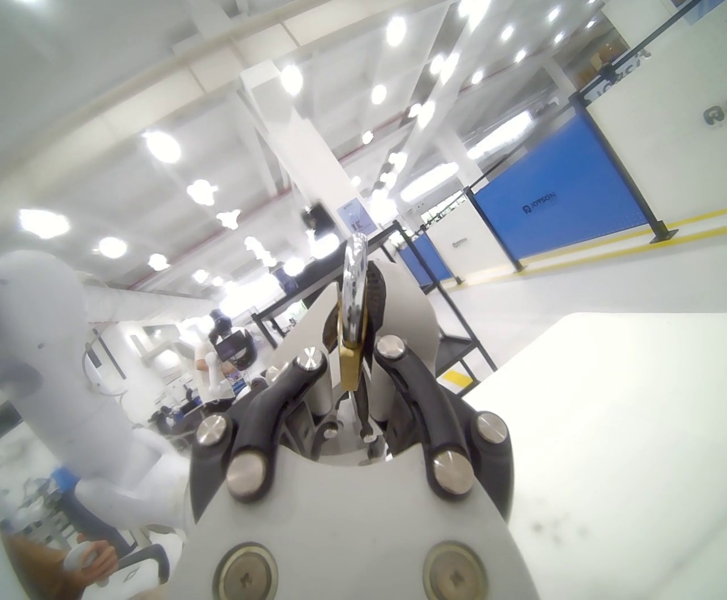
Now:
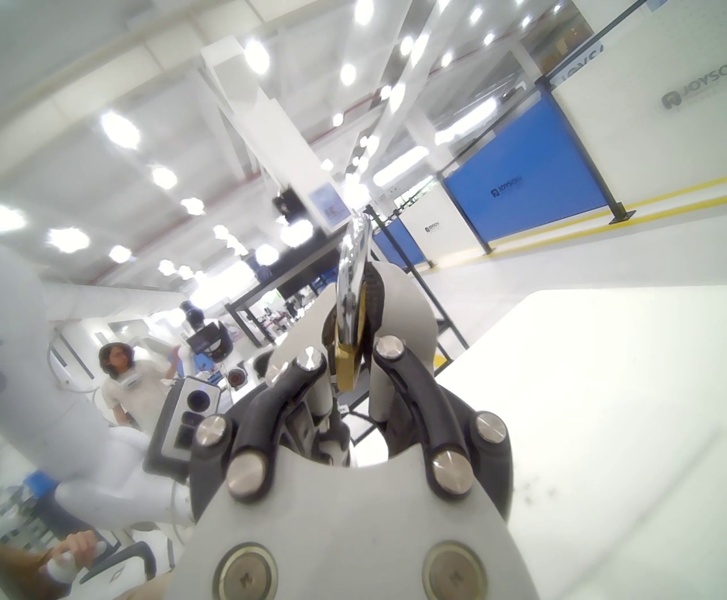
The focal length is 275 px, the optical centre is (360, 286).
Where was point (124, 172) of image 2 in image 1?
[166, 186]
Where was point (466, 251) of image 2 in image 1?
[495, 269]
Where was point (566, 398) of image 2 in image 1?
[603, 430]
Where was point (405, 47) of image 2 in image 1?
[435, 66]
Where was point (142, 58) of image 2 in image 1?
[186, 80]
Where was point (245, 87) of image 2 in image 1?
[280, 108]
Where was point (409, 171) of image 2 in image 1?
[437, 187]
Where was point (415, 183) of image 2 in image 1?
[443, 198]
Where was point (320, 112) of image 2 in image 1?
[350, 130]
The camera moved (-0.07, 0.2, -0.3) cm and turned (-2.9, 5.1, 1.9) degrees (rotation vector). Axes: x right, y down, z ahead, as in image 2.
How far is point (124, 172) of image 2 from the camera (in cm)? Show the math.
In image 1: (166, 186)
Lens distortion: too large to triangulate
Depth by eye ≈ 357.5 cm
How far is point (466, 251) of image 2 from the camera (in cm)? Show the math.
In image 1: (495, 269)
Lens distortion: small
Without the rotation = (495, 269) rotated by (2.9, -5.1, -1.9) degrees = (466, 252)
Parallax in y = 252 - 251 = 1 px, too small to triangulate
Depth by eye ≈ 356.6 cm
